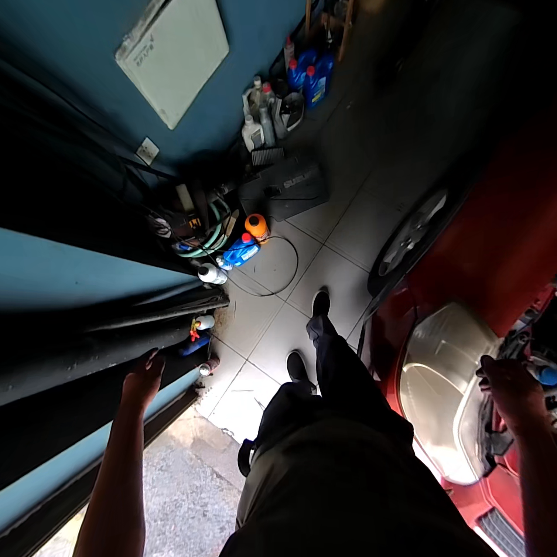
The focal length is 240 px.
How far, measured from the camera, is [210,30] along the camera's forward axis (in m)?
0.866

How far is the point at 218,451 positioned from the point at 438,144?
260.4 centimetres

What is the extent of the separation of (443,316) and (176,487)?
5.272ft

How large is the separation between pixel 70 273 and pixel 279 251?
0.958m

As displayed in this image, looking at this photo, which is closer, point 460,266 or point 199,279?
point 460,266

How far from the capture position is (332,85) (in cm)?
138.8

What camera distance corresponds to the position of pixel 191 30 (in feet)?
2.690

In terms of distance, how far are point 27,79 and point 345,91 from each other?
4.708ft

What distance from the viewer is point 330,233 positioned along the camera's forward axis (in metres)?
1.367

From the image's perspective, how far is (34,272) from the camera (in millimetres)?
531

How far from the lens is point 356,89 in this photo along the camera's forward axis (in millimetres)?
1393

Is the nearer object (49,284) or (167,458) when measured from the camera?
(49,284)

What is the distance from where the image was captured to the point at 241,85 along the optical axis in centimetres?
116.8

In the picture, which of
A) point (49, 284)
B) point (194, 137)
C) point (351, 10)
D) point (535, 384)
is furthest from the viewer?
point (351, 10)

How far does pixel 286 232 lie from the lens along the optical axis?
1.385m

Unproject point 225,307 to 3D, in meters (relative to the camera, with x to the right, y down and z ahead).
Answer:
(-0.311, 0.174, 1.422)

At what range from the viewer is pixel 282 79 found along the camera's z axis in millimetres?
1343

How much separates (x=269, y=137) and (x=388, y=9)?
0.834m

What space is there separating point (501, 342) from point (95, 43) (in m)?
1.314

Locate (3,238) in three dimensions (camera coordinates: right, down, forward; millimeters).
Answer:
(-525, -77, 460)

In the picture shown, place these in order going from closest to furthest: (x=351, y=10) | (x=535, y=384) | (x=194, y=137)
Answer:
1. (x=535, y=384)
2. (x=194, y=137)
3. (x=351, y=10)

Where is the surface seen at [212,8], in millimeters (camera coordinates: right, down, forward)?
(-228, -928, 827)
